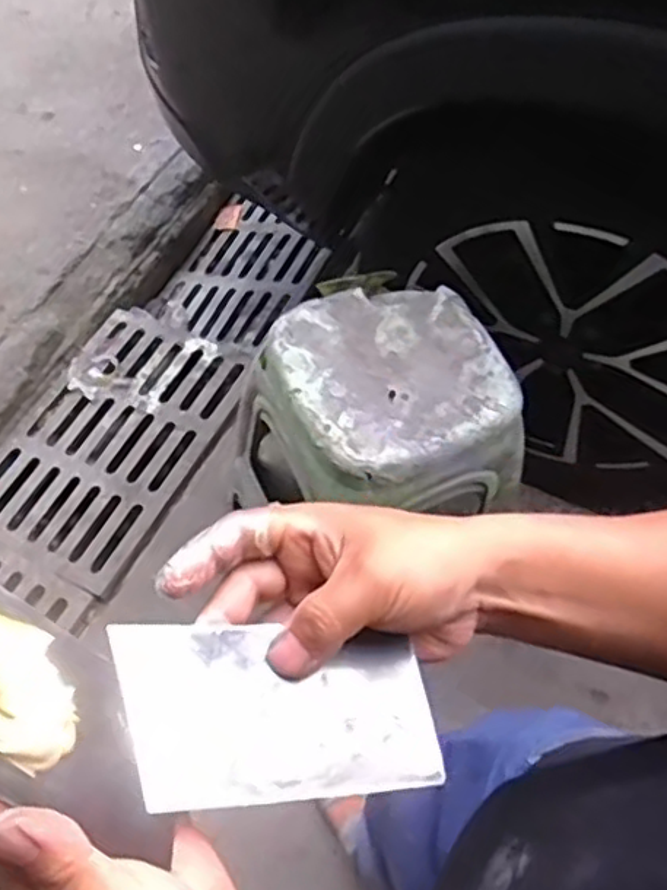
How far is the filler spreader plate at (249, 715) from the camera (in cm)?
34.5
